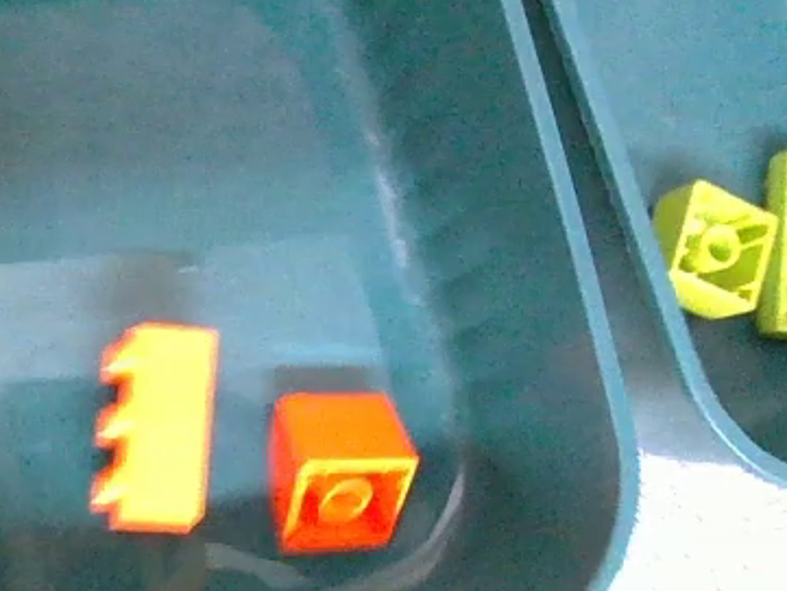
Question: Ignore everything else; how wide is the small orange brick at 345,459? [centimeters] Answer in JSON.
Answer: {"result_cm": 3.9}

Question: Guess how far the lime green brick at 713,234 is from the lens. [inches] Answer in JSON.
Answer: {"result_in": 10.5}

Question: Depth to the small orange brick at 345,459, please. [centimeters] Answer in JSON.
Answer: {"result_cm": 22.1}

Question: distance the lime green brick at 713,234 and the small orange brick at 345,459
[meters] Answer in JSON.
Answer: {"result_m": 0.147}

